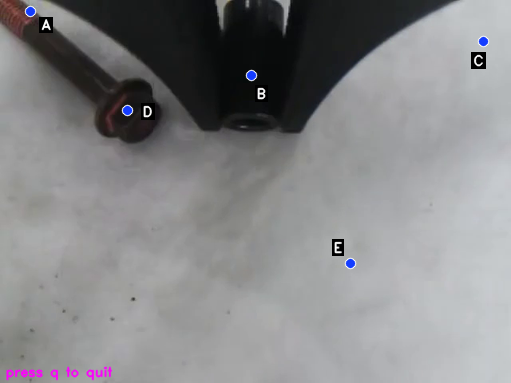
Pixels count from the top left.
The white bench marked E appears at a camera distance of 4.8 inches.
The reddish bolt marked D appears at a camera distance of 4.7 inches.
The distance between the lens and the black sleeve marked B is 4.1 inches.
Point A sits 5.1 inches from the camera.
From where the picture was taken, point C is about 5.1 inches away.
